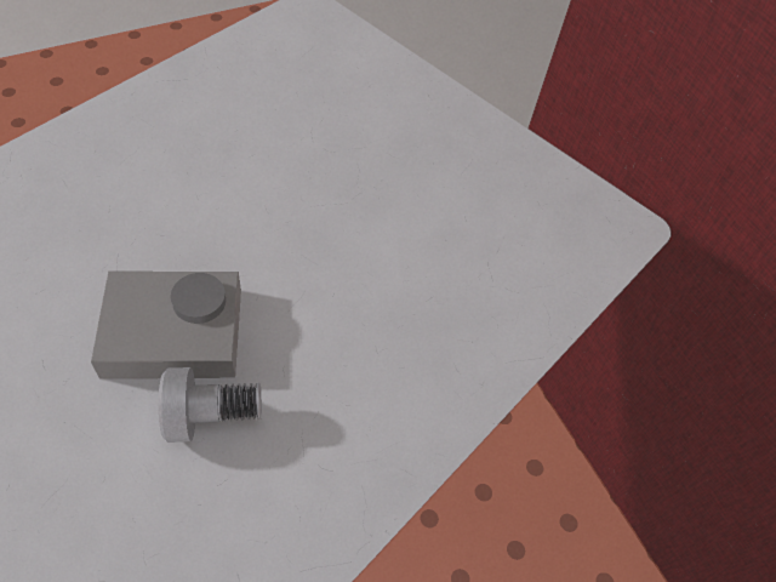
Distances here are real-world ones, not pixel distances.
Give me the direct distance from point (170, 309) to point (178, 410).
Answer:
About 0.07 m
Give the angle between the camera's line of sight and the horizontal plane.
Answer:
About 56°
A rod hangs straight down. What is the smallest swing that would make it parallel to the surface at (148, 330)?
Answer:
About 90°
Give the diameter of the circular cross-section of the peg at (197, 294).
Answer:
About 0.03 m
